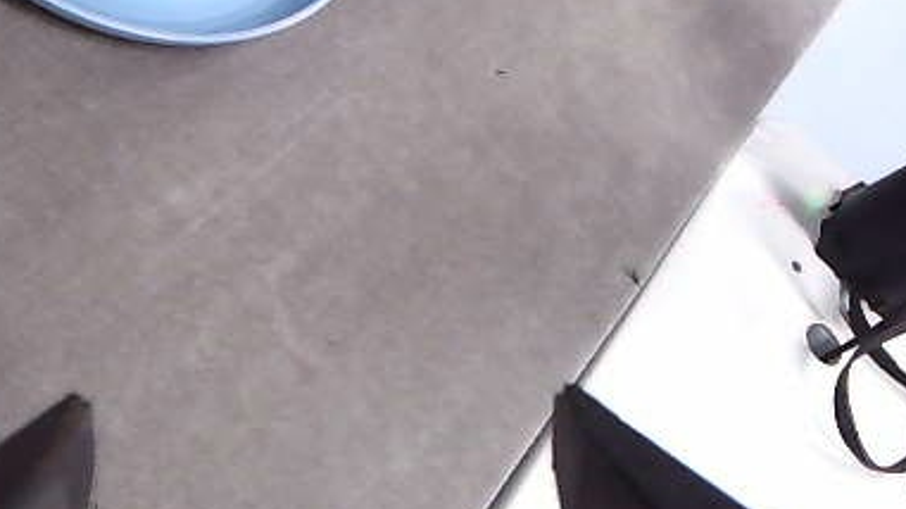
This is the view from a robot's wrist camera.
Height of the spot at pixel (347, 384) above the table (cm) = 0.0
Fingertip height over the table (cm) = 22.8
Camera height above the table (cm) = 33.9
